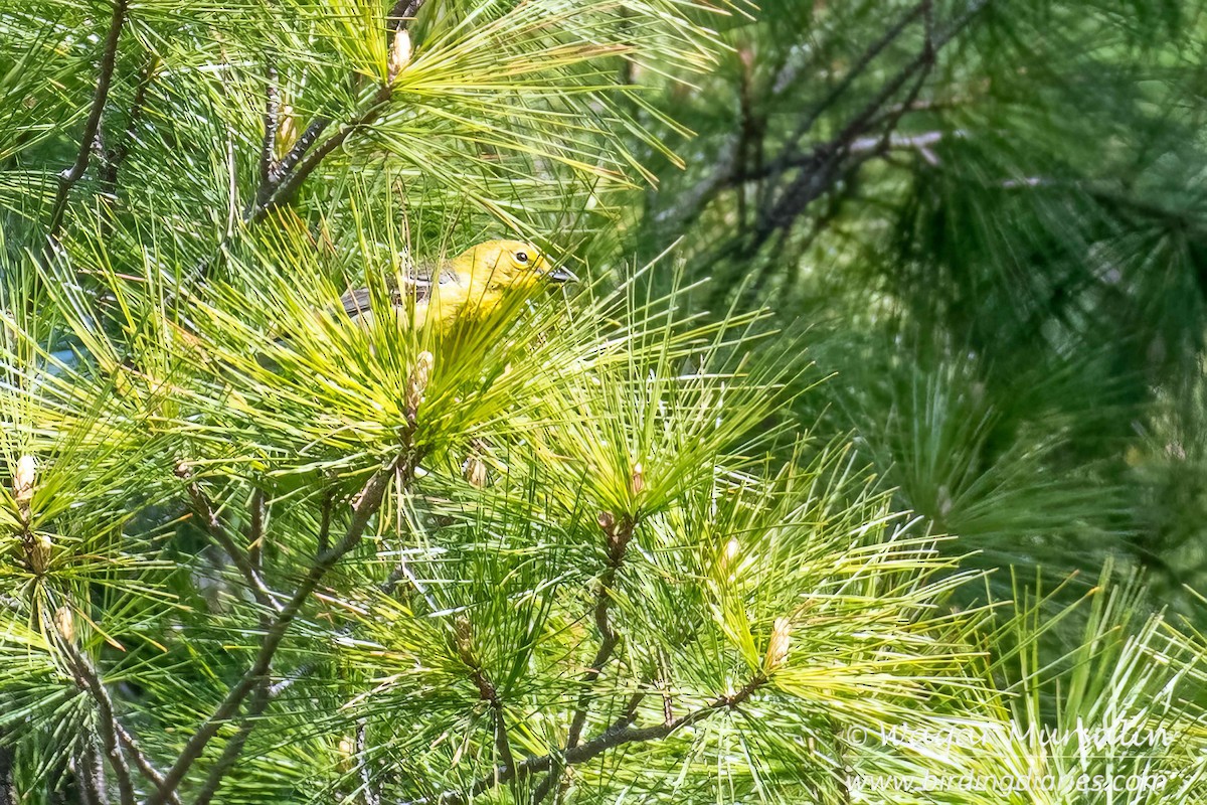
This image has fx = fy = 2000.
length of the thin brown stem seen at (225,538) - 0.080 m
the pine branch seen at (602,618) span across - 0.006 m
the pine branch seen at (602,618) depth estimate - 0.811 m
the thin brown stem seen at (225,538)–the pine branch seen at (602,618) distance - 0.198 m
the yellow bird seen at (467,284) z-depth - 1.050 m
